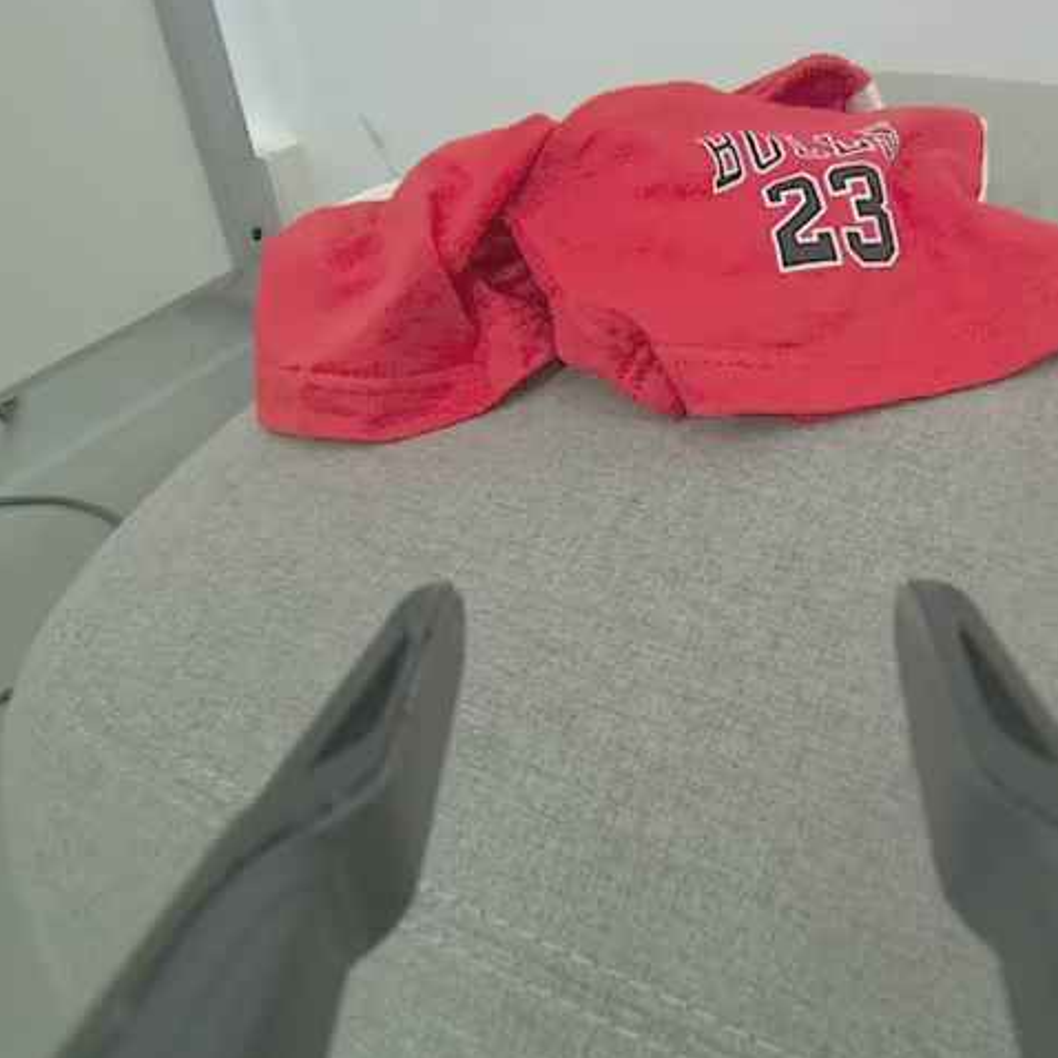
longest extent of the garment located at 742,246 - 21.1cm
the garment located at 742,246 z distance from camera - 28.1cm
